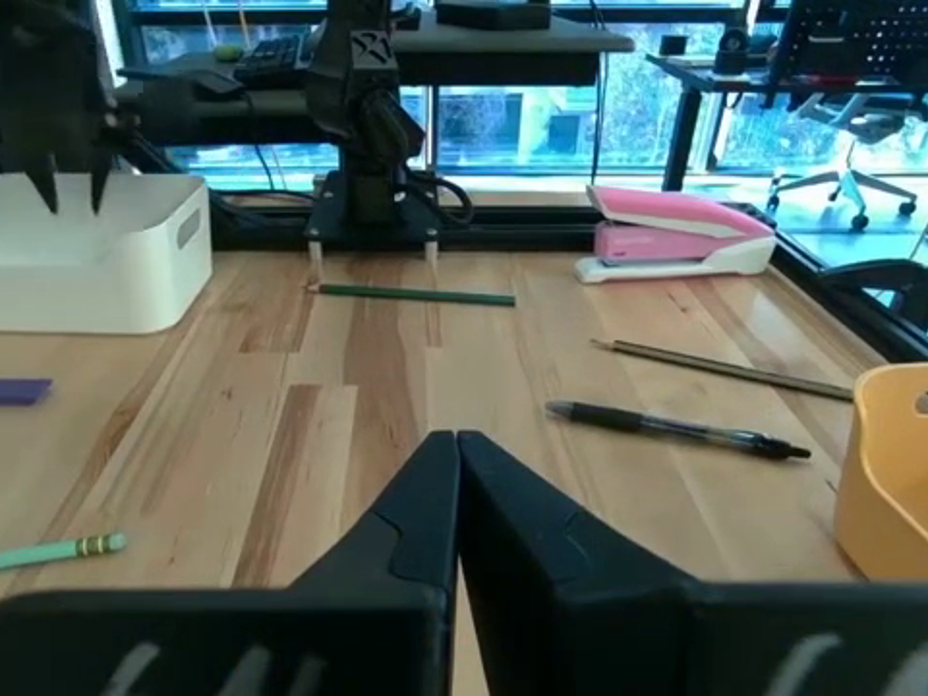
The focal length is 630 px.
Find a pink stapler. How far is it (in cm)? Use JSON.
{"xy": [671, 234], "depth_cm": 52.1}
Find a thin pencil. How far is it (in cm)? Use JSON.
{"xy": [105, 544], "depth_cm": 29.0}
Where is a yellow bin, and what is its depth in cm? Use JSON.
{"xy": [925, 476], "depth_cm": 30.1}
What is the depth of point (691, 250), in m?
0.529
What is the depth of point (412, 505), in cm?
7.6
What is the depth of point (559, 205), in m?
0.675
